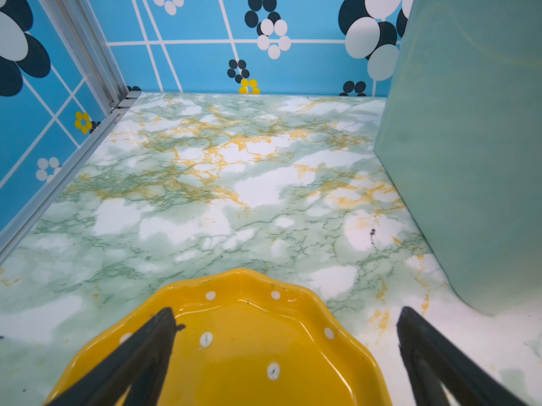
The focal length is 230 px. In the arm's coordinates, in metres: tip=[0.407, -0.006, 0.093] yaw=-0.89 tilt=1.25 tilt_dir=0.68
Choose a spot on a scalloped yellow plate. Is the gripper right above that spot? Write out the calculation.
Scalloped yellow plate: at (281, 356)
Going straight down, the gripper lands at: (280, 359)
Offset right in the picture ≈ 0.001 m
Offset up in the picture ≈ 0.001 m
Picture right, in the arm's axes = (cos(yaw), sin(yaw)) = (cos(-0.89), sin(-0.89)) = (0.629, -0.777)
Picture up, in the arm's axes = (-sin(yaw), cos(yaw)) = (0.777, 0.629)
Move = offset right × picture right + offset up × picture up = 0.001 × (0.629, -0.777) + 0.001 × (0.777, 0.629) = (0.001, 0.000) m
New position = tip + move = (0.407, -0.006) + (0.001, 0.000) = (0.408, -0.006) m
Distance to move = √(0.001² + 0.000²) = 0.001 m
Lined up (within 0.02 m)? 0.001 < 0.02, so yes
